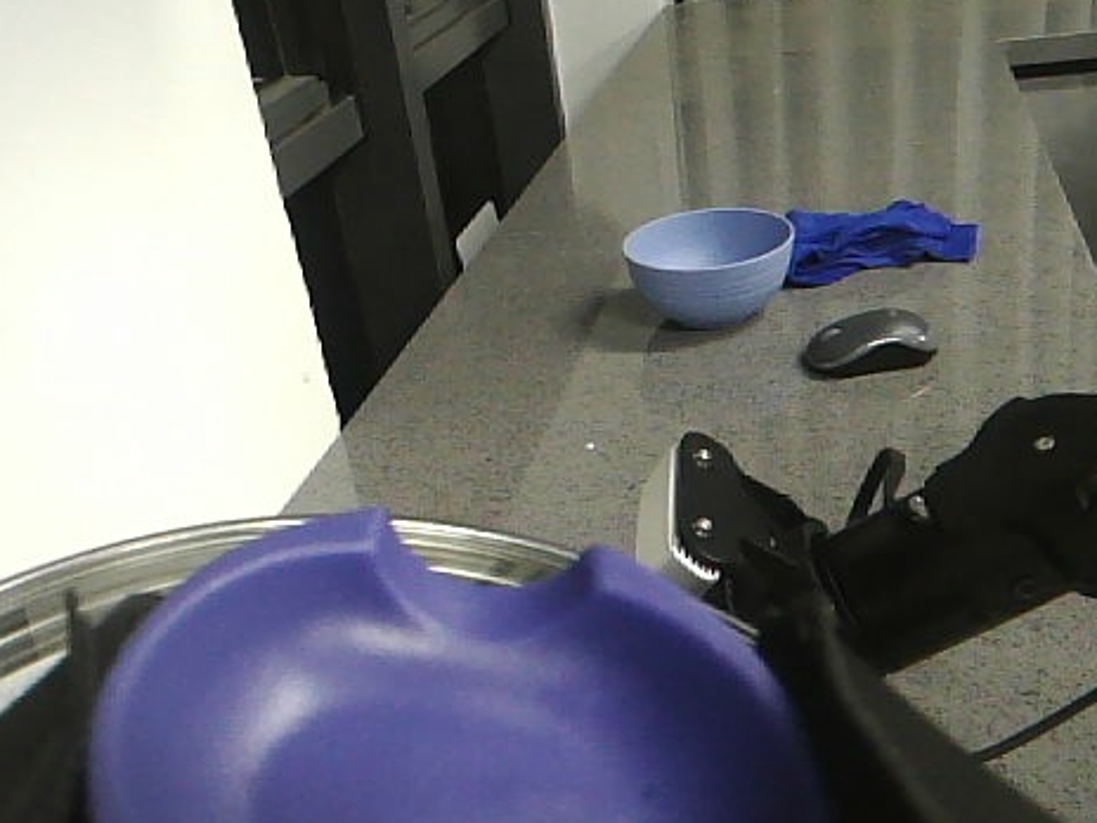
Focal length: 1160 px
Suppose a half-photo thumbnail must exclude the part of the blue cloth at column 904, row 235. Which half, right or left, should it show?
left

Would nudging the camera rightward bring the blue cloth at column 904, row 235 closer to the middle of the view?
yes

